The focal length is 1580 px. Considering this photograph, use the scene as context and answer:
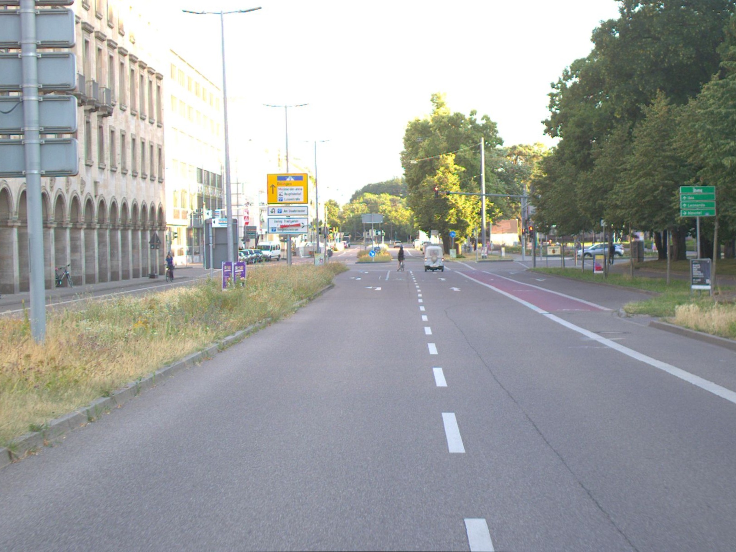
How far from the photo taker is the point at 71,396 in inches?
584

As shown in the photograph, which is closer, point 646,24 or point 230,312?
point 230,312

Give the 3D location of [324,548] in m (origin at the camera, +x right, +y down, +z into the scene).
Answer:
(-0.23, 1.43, 8.34)

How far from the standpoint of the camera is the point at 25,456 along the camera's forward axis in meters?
11.1

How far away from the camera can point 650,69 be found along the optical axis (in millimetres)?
72443

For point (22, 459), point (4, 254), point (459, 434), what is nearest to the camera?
point (22, 459)

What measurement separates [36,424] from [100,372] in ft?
10.5

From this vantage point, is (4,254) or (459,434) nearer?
(459,434)

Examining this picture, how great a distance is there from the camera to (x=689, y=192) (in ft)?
172

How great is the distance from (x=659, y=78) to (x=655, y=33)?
318 centimetres

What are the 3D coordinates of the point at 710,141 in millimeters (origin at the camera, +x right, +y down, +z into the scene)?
(11275, -4399, 51950)

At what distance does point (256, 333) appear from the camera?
2777cm

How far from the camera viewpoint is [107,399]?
14.9 meters

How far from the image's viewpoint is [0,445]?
11.1 metres

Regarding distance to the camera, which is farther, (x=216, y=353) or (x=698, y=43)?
(x=698, y=43)

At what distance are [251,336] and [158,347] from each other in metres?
5.79

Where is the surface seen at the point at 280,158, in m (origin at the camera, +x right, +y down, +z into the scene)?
(-4.22, -5.65, 76.08)

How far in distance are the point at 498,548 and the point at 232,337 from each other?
1662 centimetres

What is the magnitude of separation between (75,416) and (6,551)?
17.3ft

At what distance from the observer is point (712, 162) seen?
52183 millimetres

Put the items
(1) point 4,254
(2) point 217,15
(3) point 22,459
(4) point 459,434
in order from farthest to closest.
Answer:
1. (1) point 4,254
2. (2) point 217,15
3. (4) point 459,434
4. (3) point 22,459

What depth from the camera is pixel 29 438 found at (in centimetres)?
1175

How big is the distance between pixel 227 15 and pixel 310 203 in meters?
30.9
